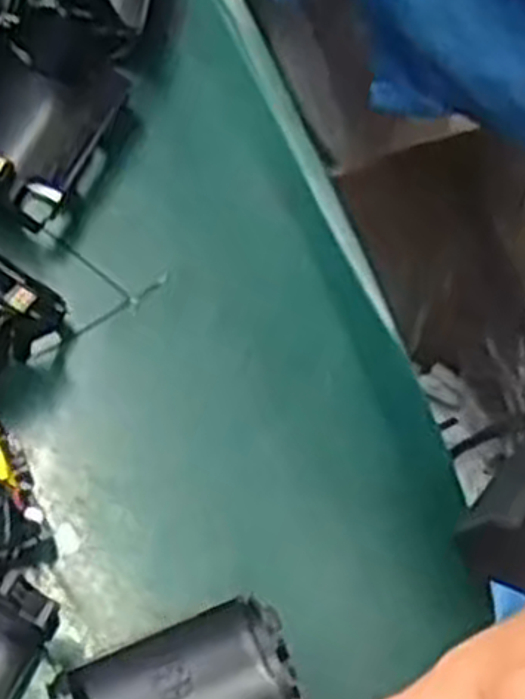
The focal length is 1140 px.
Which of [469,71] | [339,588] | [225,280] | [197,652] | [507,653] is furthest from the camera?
[469,71]

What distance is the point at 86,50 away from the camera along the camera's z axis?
446 mm

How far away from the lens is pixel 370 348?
410 mm

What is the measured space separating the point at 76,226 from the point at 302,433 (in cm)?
11.9

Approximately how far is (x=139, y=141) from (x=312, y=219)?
0.08 metres

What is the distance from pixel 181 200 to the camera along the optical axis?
1.467 ft

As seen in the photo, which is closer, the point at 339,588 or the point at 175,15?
the point at 339,588

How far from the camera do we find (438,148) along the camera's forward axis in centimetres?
88.2

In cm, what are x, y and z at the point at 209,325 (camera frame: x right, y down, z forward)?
(-2.0, -0.8, 42.3)

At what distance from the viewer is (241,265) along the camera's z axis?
0.43 metres

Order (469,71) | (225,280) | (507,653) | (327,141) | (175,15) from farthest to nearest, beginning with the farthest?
1. (327,141)
2. (469,71)
3. (175,15)
4. (225,280)
5. (507,653)

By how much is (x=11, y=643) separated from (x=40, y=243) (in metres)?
0.15

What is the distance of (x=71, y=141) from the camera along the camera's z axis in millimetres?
444

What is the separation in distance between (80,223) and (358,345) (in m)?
0.12

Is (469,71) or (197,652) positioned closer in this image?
(197,652)

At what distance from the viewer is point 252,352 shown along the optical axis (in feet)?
1.37

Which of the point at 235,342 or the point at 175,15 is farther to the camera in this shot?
the point at 175,15

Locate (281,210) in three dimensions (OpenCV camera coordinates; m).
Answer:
(0.007, -0.050, 0.432)

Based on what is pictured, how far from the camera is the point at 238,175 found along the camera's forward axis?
1.457ft

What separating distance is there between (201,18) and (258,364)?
0.15 metres

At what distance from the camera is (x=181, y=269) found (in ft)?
1.42

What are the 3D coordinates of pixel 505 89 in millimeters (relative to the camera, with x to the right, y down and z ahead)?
(132, -141, 664)
